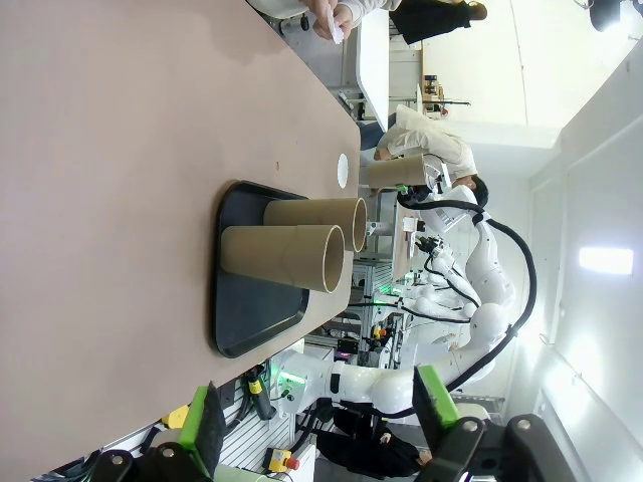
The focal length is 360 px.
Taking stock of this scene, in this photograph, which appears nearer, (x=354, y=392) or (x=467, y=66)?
(x=354, y=392)

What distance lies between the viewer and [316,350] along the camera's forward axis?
94.65 inches

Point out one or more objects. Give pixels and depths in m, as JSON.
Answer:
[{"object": "tray", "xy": [246, 316], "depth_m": 0.572}]

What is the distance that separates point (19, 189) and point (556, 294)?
13.975 feet

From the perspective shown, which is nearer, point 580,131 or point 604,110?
point 604,110

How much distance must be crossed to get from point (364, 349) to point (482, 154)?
8.884 ft

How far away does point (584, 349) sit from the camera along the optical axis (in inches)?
103.91

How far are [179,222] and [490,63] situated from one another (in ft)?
13.948

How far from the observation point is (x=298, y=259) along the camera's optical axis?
42.9 centimetres

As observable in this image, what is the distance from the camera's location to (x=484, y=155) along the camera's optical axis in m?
3.847

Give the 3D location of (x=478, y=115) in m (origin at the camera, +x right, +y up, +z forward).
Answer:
(1.710, 1.435, 3.571)

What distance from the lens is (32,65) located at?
0.199m

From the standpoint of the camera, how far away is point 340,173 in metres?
0.977

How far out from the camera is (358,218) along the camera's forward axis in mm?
600

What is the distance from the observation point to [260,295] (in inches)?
24.08

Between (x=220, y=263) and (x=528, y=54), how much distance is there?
4407 millimetres

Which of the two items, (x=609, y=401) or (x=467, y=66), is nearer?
(x=609, y=401)

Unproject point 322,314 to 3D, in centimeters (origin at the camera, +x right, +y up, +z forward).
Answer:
(-0.1, -17.4, 92.7)
